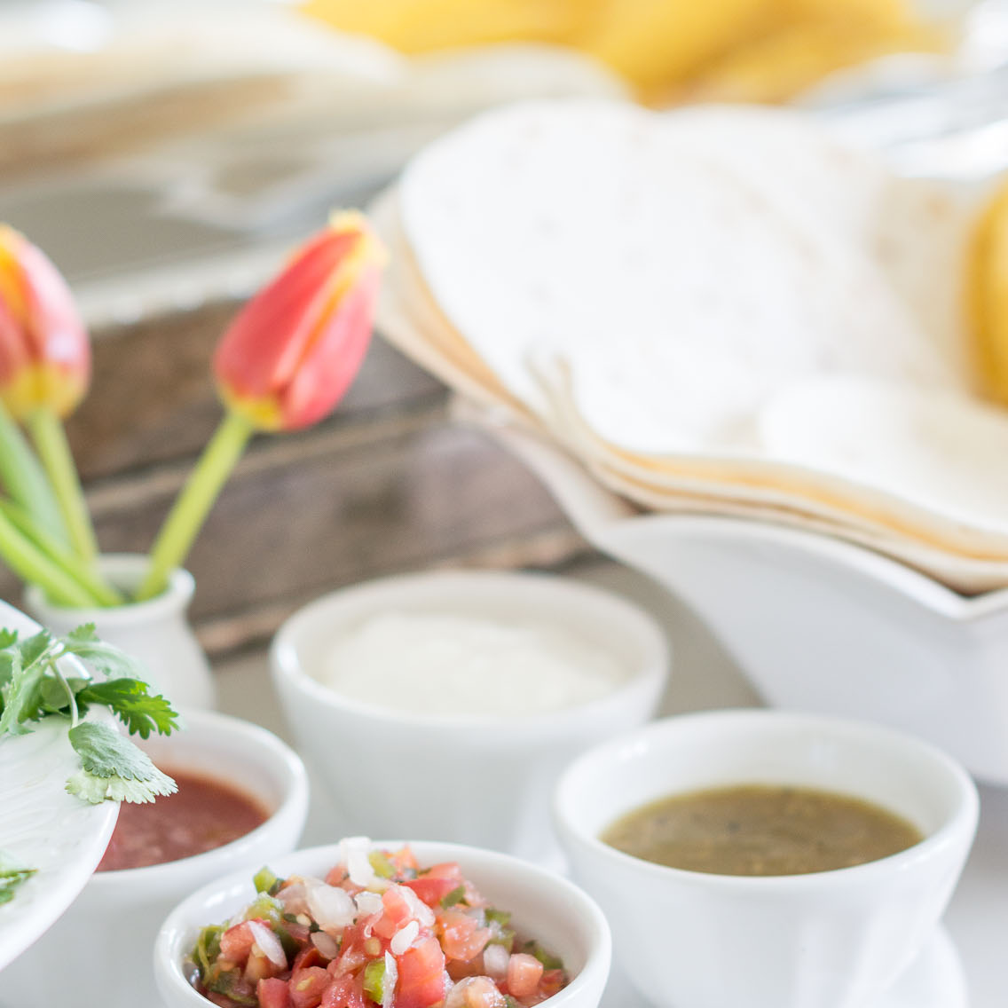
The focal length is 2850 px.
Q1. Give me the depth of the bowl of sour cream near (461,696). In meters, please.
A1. It's about 0.85 meters away.

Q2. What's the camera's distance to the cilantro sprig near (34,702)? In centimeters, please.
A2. Roughly 67 centimeters.

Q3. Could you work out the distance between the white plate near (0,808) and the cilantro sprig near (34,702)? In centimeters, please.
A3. It's about 4 centimeters.

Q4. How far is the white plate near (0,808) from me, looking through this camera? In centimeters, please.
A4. Roughly 64 centimeters.

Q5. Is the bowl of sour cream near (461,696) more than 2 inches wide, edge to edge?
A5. Yes

